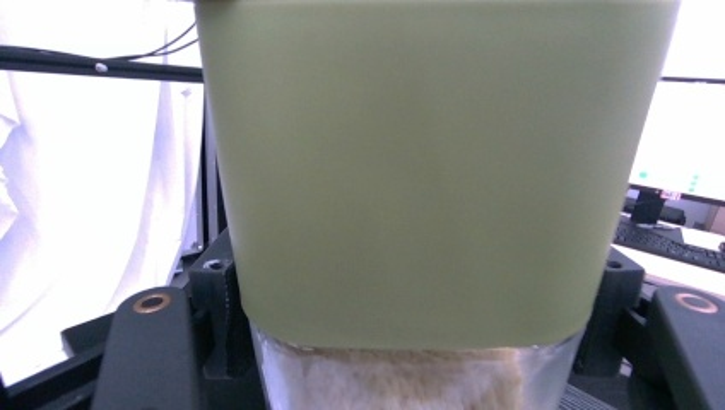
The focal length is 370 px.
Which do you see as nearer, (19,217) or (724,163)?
(724,163)

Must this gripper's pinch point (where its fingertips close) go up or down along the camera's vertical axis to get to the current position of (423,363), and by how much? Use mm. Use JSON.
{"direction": "down", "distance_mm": 22}

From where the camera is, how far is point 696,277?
0.983m

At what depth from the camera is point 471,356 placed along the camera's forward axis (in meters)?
0.065

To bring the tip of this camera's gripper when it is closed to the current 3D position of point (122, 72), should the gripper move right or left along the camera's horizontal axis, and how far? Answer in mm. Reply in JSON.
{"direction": "left", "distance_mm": 573}

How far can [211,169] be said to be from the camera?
5.858ft

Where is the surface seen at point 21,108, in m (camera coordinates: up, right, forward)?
(0.317, -1.126, 1.221)

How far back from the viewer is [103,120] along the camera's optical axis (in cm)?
136.7

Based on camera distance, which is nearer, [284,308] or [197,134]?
[284,308]

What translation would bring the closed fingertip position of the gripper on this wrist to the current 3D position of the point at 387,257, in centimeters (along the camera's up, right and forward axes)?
(-0.2, -0.5, -5.4)

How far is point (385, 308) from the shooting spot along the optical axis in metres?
0.062

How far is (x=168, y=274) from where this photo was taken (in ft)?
5.282

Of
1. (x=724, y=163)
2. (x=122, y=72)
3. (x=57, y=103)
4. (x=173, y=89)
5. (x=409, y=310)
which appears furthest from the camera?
(x=173, y=89)

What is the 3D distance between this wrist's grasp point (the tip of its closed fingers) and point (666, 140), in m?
1.458

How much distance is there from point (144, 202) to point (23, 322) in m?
0.577

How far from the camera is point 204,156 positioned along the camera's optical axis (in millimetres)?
1745

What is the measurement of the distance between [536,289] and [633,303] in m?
0.032

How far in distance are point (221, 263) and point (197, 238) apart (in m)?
1.969

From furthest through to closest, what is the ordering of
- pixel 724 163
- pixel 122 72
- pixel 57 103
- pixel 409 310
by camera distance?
pixel 57 103
pixel 724 163
pixel 122 72
pixel 409 310

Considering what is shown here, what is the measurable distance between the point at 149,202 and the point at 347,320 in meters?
1.698

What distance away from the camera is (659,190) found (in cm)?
121.9

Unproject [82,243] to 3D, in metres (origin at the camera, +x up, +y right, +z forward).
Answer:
(-0.149, -1.057, 1.396)

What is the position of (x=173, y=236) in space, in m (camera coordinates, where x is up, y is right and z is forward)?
(-0.142, -0.821, 1.614)

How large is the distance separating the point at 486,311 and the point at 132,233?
5.622 ft

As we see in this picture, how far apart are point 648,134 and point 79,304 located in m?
2.132

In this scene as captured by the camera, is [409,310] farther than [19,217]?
No

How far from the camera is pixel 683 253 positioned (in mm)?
1104
